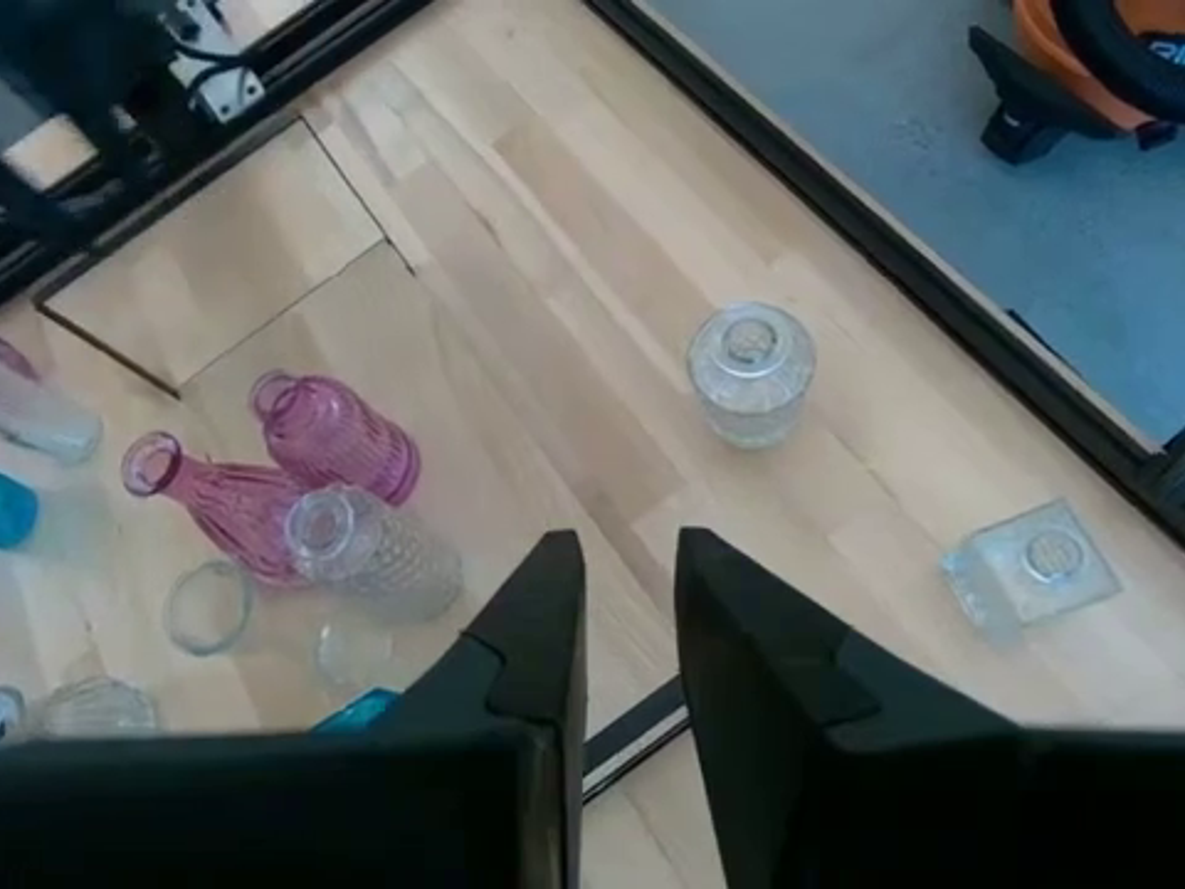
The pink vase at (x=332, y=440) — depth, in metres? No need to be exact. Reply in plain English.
It's 0.44 m away.
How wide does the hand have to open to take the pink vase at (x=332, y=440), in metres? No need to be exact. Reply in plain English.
Maybe 0.06 m.
